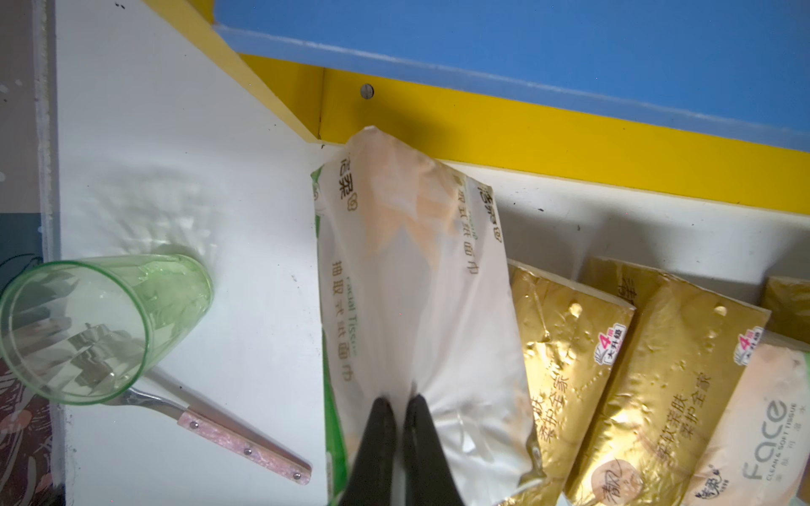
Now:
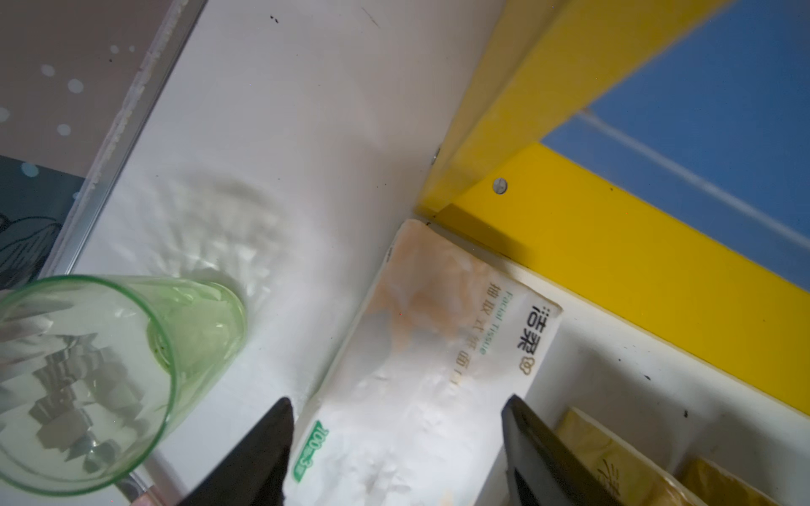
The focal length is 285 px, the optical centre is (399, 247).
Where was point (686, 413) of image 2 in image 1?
[579, 227]
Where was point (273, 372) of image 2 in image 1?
[247, 305]
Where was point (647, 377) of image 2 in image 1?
[541, 209]
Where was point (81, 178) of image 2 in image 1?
[37, 214]
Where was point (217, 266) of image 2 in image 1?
[167, 241]
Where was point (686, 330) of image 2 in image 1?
[558, 159]
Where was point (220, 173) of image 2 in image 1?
[138, 165]
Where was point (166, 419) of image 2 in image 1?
[147, 333]
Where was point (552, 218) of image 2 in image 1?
[420, 103]
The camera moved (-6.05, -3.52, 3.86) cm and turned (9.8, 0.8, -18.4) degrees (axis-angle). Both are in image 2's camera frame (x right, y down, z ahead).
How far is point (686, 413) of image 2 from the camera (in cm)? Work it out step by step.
Same point in image 1: (579, 227)
Lens distortion: small, but non-square pixels can throw off triangulation
Depth by eye ≈ 19.6 cm
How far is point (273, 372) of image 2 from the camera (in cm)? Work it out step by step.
Same point in image 1: (247, 305)
Lens distortion: small
With the camera's turn undone = (247, 305) rotated by (-9.8, -0.8, 18.4) degrees = (217, 303)
Parallax in y = 303 − 372 = -69 px
Pixels from centre = 303 − 247 = 56 px
Depth = (focal length × move down − pixels from centre × move ahead) / parallax = (285 × (-3.52) − 56 × 3.86) / (-69) = (-1003.2 − 216.16) / (-69) = -1219.36 / (-69) = 17.7 cm
